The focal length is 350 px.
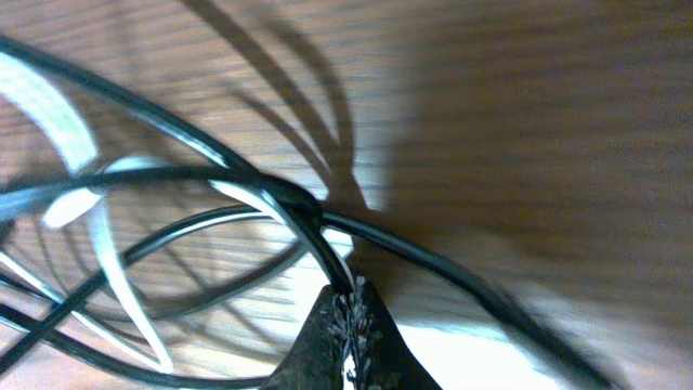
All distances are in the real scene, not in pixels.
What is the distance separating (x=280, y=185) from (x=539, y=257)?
6.4 cm

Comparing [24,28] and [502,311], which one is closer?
[502,311]

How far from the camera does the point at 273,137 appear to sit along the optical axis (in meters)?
0.092

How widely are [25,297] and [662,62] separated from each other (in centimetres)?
22.9

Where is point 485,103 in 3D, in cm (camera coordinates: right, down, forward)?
(3.0, -1.9, 7.3)

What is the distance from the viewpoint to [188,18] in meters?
0.091

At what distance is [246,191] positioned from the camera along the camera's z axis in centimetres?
9.6

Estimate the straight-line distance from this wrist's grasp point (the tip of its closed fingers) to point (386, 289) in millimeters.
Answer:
15

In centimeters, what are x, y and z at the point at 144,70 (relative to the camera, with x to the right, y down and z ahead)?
(-5.7, -3.5, 10.0)

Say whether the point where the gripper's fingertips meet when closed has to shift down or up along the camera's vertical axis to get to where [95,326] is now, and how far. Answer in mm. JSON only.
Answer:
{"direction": "down", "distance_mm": 19}

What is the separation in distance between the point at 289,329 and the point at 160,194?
0.191 feet

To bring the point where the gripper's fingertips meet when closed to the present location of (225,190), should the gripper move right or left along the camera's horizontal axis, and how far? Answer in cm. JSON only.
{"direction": "left", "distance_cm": 3.3}

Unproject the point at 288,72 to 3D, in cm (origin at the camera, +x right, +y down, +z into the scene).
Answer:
(-1.3, -3.0, 8.5)

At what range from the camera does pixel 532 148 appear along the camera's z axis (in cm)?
7.2

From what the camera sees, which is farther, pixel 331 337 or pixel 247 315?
pixel 247 315

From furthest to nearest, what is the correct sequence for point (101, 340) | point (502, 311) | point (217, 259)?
point (101, 340), point (217, 259), point (502, 311)

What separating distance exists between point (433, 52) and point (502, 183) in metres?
0.032

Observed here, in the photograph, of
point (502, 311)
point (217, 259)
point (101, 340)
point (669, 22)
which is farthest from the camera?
point (101, 340)

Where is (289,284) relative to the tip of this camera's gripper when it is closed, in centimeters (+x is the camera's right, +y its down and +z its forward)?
(-1.5, -0.8, 0.7)

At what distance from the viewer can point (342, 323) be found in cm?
7.2

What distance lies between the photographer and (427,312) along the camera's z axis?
0.296 feet

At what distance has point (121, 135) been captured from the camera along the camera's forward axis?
10.9 centimetres

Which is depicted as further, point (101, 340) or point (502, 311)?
point (101, 340)

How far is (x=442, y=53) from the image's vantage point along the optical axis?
0.073 m

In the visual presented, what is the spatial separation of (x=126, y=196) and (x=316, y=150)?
72 mm

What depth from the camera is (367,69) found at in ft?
0.259

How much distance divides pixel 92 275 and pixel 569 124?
16.1cm
